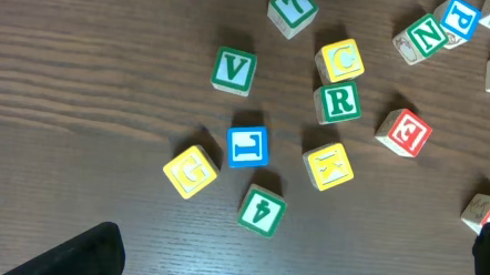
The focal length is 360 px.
<question>how far forward must the claw go to be level with the cube at column 190, row 170
Use m. Leave out the unit.</question>
<answer>0.155</answer>
<question>Left or right of the gripper: the cube at column 190, row 170?</question>
<answer>left</answer>
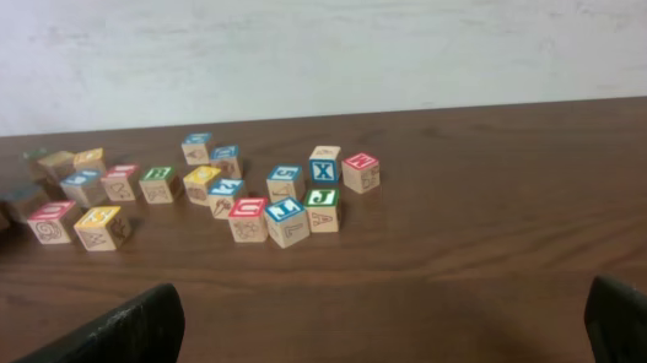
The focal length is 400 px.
<question>how far forward must the claw go to be level with the cube at column 103, row 229
Use m. Leave out the unit.</question>
<answer>0.232</answer>
<question>Left or right of the gripper: the cube at column 103, row 229?</question>
<answer>left</answer>
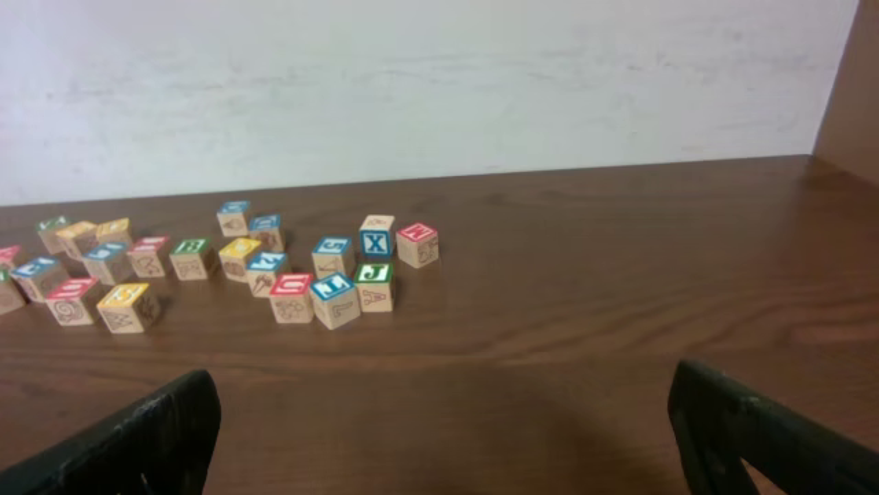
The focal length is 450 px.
<question>how far forward must the claw go to be level with the cube at column 289, row 294
Use m. Leave out the unit.</question>
<answer>0.238</answer>
<question>Left or right of the gripper: the cube at column 289, row 294?</question>
<answer>left</answer>
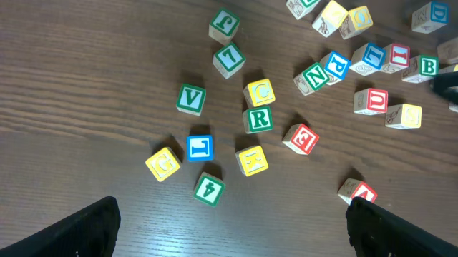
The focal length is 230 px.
<question>how far forward must the claw go to be level with the cube at column 162, row 163
Use m. Leave out the unit.</question>
<answer>0.155</answer>
<question>Left or right of the gripper: the cube at column 162, row 163?</question>
<answer>left</answer>
